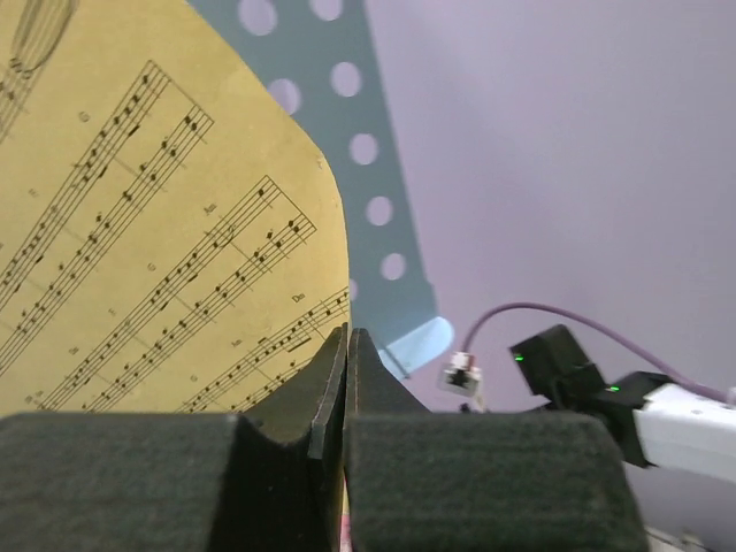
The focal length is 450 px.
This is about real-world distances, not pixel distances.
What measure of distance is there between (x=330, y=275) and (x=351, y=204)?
15.2 centimetres

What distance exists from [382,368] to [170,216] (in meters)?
0.09

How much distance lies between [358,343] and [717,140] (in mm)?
516

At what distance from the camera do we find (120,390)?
17.7cm

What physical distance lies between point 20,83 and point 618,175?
56.6 centimetres

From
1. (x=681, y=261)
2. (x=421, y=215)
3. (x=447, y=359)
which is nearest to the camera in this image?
(x=681, y=261)

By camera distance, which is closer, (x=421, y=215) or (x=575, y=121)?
(x=575, y=121)

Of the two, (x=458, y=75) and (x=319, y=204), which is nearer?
(x=319, y=204)

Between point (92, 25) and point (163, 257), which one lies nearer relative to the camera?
point (92, 25)

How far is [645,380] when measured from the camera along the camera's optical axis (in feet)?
1.34

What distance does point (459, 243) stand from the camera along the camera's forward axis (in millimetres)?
704

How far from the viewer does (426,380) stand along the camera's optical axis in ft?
2.89

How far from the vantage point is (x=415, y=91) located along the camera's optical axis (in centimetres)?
65.0

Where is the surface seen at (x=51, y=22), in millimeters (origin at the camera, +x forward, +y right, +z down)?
(131, -94, -76)

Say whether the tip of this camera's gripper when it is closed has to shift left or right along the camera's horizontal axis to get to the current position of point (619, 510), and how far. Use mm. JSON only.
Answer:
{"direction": "right", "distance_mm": 24}

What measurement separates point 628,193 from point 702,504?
1.512 feet

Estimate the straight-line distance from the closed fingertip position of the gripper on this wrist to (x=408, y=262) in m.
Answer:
0.19

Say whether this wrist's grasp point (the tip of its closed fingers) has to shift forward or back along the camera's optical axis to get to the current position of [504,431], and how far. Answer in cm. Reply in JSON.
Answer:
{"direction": "back", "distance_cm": 11.5}

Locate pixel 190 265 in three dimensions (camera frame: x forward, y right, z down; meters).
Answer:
(0.157, -0.063, -0.006)

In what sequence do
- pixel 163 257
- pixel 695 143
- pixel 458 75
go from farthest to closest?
pixel 458 75
pixel 695 143
pixel 163 257

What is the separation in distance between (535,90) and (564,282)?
0.843ft

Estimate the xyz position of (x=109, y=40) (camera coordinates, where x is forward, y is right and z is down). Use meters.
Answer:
(0.131, -0.077, -0.071)

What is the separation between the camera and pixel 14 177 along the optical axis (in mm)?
148

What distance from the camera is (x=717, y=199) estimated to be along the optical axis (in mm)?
479

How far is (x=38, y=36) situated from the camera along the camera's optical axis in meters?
0.13

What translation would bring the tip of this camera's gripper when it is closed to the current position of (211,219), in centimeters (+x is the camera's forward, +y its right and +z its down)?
(0.1, -4.7, -4.0)

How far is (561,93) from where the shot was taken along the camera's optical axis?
53.5 centimetres
